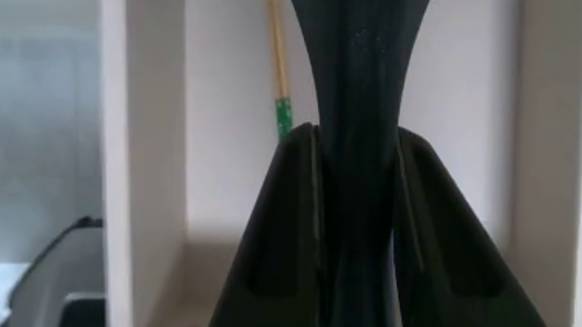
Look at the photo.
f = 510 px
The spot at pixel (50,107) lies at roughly 91cm from the camera.
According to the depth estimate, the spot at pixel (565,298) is 34cm from the camera.
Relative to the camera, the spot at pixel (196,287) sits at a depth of 51cm.
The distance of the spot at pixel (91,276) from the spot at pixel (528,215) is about 52cm.
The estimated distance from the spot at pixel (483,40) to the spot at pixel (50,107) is 76cm.
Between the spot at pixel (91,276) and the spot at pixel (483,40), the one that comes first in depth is the spot at pixel (483,40).
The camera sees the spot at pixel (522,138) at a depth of 43cm.
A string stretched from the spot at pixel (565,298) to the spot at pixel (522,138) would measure 15cm.
